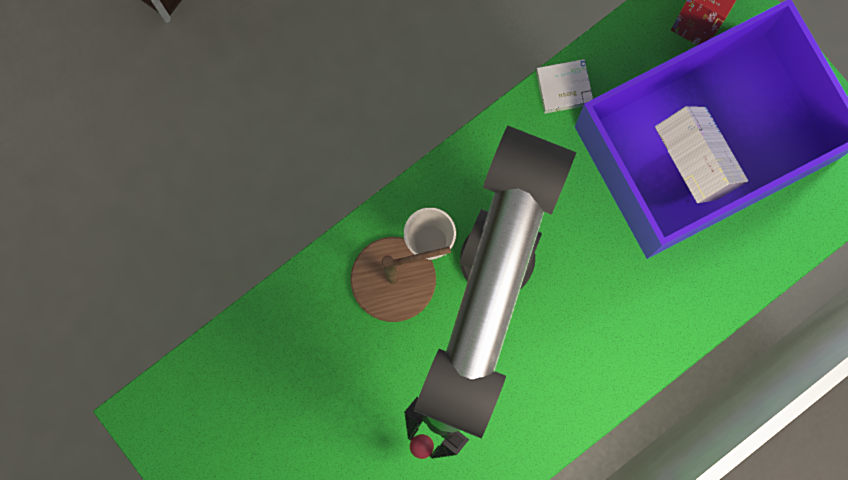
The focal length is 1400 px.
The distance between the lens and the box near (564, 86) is 2.40 metres.
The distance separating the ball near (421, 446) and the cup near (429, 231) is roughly 0.35 metres.
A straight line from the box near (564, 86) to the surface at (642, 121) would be 0.15 metres long.
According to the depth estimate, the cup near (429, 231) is 2.30 metres from the camera.
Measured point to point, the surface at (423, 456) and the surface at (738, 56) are 0.88 metres apart.
